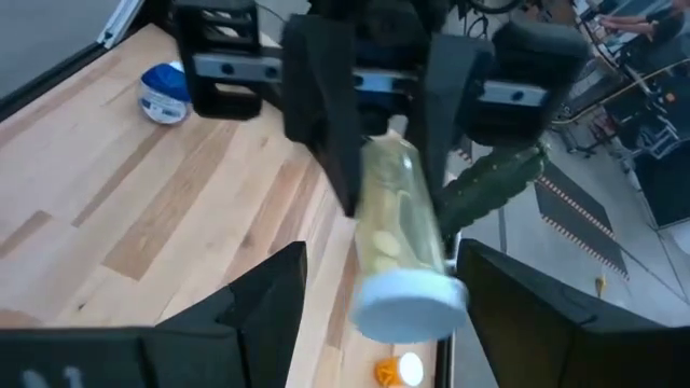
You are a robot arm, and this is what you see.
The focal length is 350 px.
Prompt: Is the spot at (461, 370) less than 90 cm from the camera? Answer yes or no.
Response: Yes

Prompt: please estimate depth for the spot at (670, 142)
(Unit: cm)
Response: 481.3 cm

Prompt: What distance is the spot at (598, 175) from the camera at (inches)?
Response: 197.5 in

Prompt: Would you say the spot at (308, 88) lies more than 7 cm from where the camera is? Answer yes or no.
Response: Yes

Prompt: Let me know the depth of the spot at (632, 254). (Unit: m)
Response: 4.219 m

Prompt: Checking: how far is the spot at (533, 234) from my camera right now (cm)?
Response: 305.4 cm

